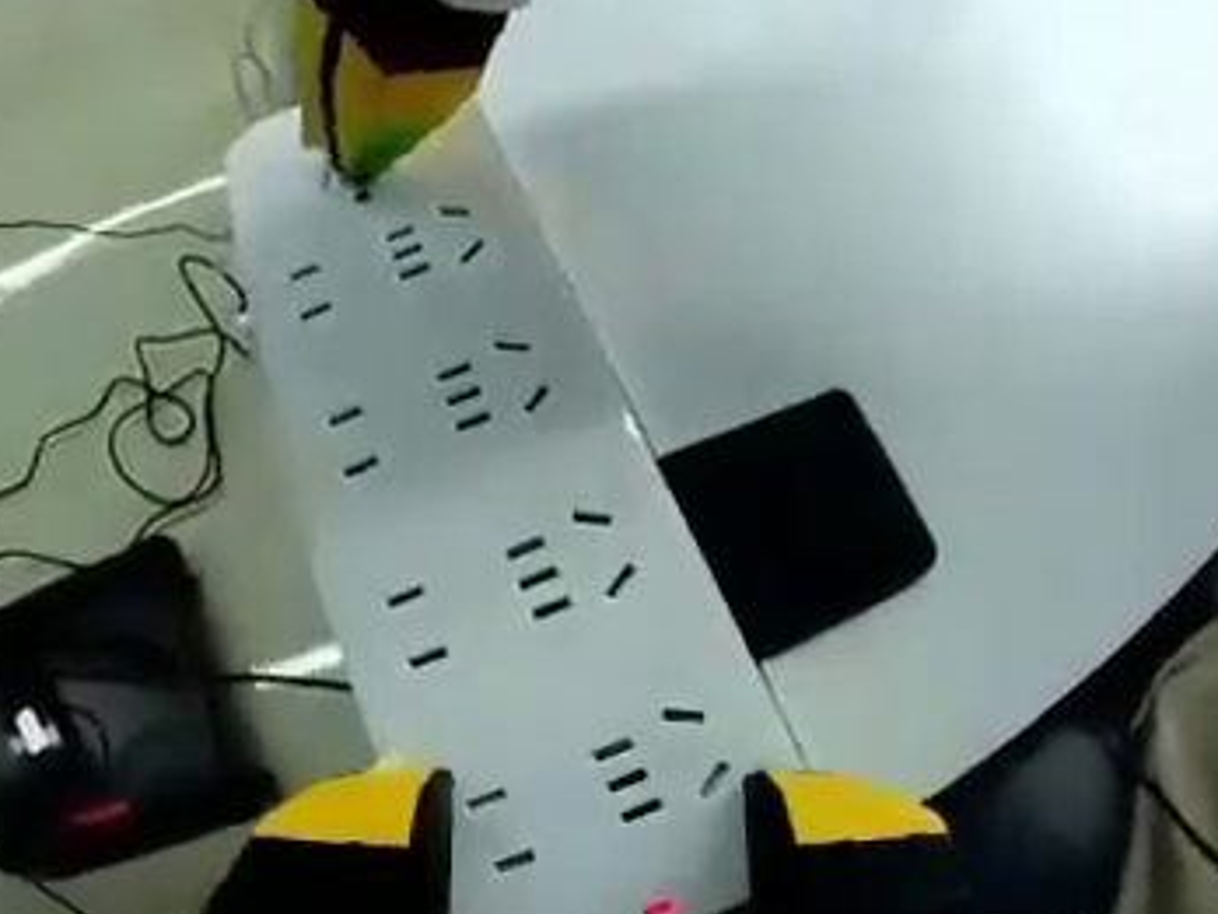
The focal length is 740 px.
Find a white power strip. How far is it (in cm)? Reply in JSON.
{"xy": [540, 642], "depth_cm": 13.4}
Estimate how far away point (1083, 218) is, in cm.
21.9
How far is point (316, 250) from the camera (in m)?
0.170
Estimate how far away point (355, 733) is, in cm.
80.9
